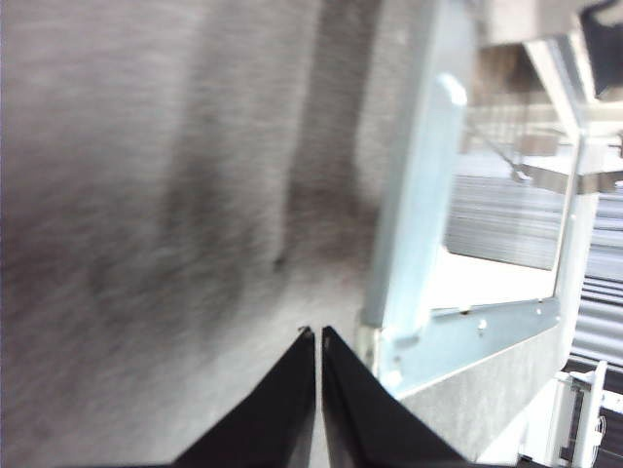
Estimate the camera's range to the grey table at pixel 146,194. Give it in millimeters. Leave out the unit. 99
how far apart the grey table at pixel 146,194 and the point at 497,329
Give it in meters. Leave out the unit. 0.161
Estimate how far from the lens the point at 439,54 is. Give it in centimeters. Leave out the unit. 11.2
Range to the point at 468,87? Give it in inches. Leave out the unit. 4.9
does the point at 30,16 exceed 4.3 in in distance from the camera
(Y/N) N.
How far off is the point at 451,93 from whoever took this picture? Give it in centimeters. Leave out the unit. 11.9
